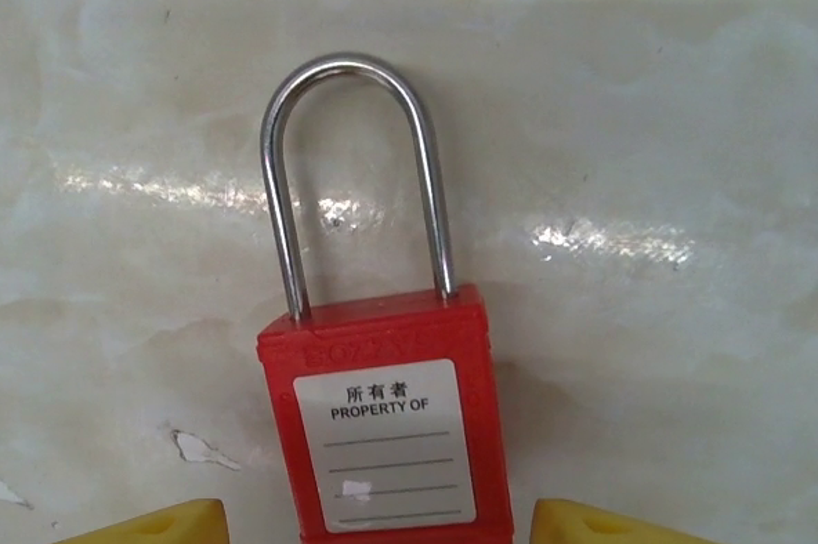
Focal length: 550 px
Input: In top-left-origin pixel coordinates, is the y of the padlock at [380, 381] minus the y of the shackle at [328, 66] negative or positive?
Output: Positive
Input: If your eyes travel down the frame, which of the shackle at [328, 66] or the padlock at [380, 381] is the final one they meet?
Output: The padlock
